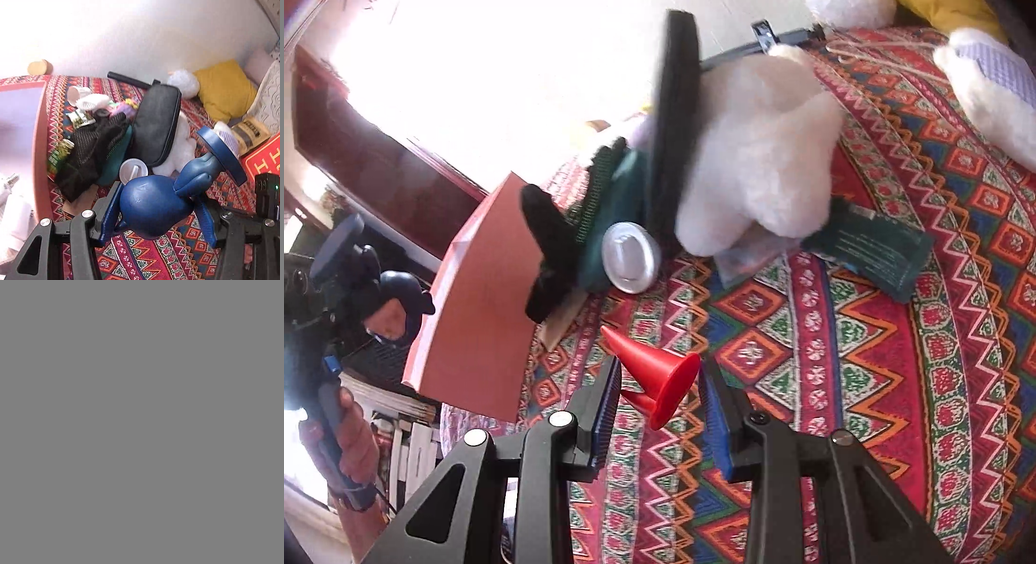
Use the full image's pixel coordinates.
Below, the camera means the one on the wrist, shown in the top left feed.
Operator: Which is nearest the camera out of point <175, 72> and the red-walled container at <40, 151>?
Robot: The red-walled container at <40, 151>
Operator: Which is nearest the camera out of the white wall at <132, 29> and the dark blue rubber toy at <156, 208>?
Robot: The dark blue rubber toy
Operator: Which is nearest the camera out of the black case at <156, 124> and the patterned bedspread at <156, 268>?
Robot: The patterned bedspread
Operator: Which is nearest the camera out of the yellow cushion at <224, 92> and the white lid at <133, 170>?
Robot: The white lid
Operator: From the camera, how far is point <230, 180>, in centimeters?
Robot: Approximately 45 centimeters
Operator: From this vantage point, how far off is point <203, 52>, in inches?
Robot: Approximately 26 inches
